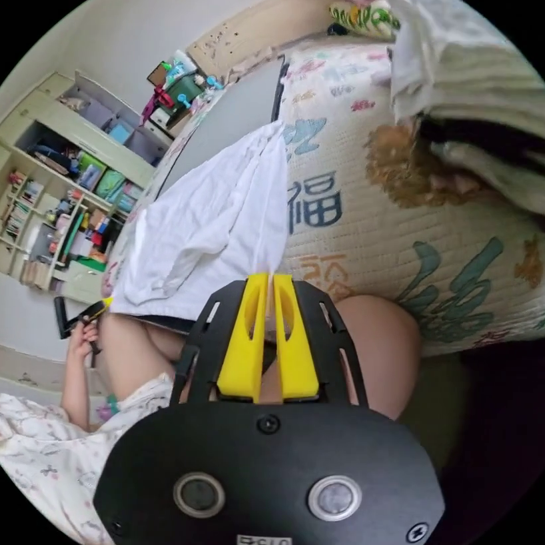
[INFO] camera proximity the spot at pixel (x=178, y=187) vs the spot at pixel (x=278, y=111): the spot at pixel (x=278, y=111)
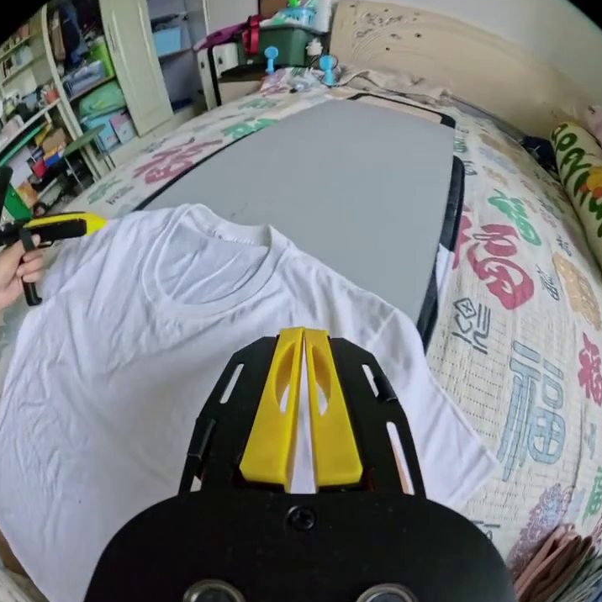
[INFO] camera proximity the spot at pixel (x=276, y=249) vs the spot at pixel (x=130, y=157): the spot at pixel (x=276, y=249)
